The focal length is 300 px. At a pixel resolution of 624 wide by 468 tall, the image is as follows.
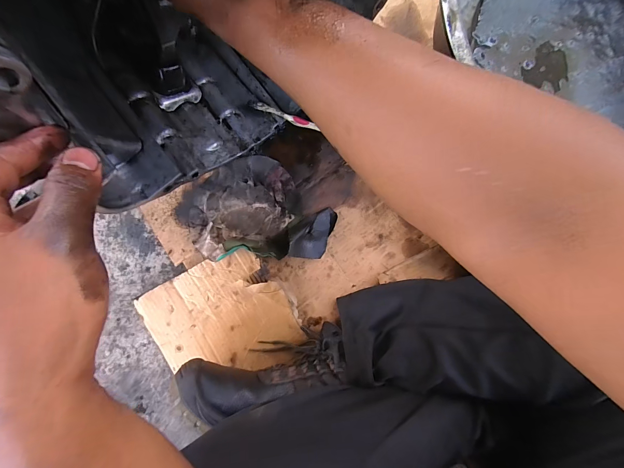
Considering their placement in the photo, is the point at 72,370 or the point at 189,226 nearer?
the point at 72,370

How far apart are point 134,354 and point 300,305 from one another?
0.262 meters

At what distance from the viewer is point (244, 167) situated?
18.29 inches

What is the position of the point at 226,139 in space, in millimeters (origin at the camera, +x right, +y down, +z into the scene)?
(-125, -138, 438)

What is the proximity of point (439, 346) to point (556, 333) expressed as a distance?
224 mm

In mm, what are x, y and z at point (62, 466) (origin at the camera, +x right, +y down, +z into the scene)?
(-101, 94, 121)

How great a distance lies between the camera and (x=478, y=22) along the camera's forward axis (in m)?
0.477

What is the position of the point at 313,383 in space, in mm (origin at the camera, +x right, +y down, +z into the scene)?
(2, 188, 376)

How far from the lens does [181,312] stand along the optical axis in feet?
1.439

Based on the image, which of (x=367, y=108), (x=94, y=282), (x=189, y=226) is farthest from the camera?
(x=189, y=226)

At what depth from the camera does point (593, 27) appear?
475 mm

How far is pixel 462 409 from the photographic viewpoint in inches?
13.64

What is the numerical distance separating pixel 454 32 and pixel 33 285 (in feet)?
1.313

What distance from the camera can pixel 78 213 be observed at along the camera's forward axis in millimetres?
149

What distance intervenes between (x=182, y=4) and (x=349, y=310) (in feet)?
1.224

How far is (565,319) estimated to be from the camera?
13.3cm

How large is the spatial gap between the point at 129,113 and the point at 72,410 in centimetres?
35.1

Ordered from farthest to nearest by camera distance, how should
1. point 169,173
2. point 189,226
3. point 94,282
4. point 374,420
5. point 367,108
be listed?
point 189,226 > point 169,173 > point 374,420 > point 367,108 > point 94,282

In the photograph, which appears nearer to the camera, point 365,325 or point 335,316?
point 365,325

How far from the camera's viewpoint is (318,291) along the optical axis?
0.456 metres

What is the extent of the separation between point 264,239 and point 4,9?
36.0cm

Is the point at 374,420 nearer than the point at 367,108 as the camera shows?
No

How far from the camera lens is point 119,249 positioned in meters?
0.464
